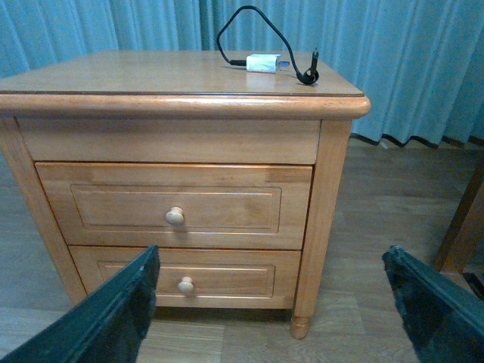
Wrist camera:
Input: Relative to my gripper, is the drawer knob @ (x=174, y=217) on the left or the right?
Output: left
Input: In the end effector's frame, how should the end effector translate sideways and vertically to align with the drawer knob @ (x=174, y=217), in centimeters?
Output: left by 10.5 centimeters and down by 18.3 centimeters
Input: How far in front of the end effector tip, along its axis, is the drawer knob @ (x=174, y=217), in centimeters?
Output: 26.9 centimeters
